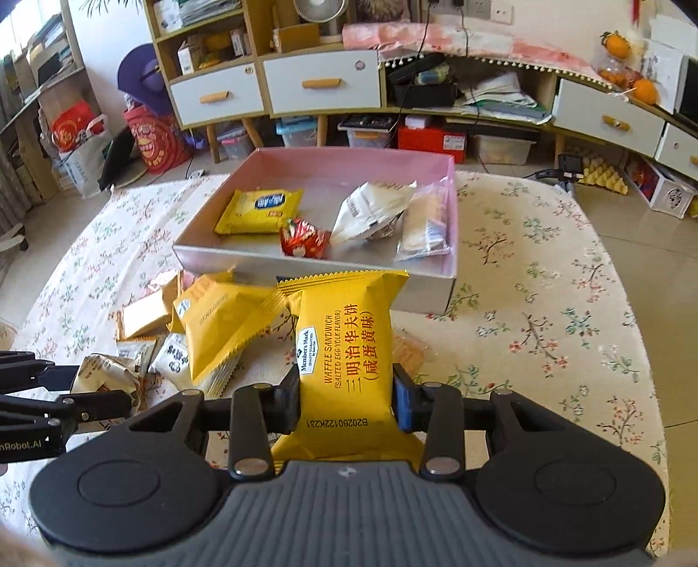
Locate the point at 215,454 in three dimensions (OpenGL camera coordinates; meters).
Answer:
(-0.091, -0.110, -0.194)

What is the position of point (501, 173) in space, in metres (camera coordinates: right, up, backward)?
(0.516, 0.412, -0.936)

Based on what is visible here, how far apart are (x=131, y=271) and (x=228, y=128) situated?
0.990m

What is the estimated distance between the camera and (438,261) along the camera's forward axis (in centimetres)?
28.2

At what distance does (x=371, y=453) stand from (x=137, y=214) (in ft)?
1.626

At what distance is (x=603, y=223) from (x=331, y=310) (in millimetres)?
1076

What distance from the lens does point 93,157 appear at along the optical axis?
113.3 cm

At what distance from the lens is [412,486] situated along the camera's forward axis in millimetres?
51

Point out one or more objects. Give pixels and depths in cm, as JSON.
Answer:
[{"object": "pink box", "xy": [449, 278], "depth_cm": 22.1}, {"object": "cracker pack", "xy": [408, 349], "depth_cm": 21.6}, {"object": "white pouch", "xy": [371, 209], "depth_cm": 27.7}, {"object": "yellow waffle sandwich pack", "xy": [349, 349], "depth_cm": 11.9}, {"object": "red candy pack", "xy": [303, 239], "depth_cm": 26.9}]

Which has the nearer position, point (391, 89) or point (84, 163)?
point (391, 89)

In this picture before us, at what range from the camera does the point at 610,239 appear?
2.407 ft

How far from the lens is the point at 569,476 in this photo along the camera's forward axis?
45 mm

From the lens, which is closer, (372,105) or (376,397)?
(376,397)

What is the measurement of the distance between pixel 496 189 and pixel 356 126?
75.5 centimetres

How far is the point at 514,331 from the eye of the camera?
0.780 ft

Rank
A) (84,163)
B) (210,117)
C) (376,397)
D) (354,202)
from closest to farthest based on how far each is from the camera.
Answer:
(376,397), (354,202), (210,117), (84,163)

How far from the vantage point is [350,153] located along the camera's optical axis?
0.365 metres

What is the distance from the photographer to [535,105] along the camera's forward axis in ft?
2.465
